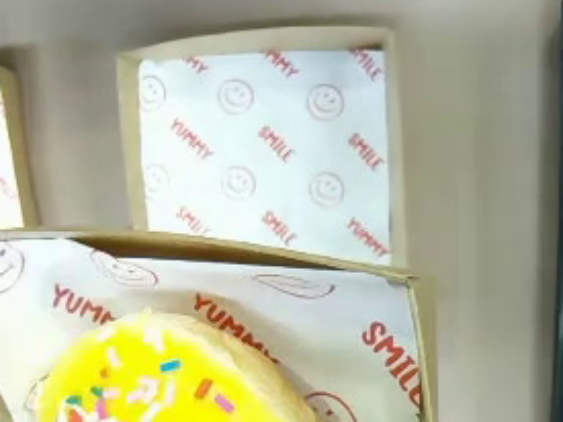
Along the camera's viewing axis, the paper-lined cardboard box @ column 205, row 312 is 6 in out.
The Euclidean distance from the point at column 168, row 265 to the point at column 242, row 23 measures 9 in.
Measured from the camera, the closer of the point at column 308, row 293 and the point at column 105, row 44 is the point at column 308, row 293.
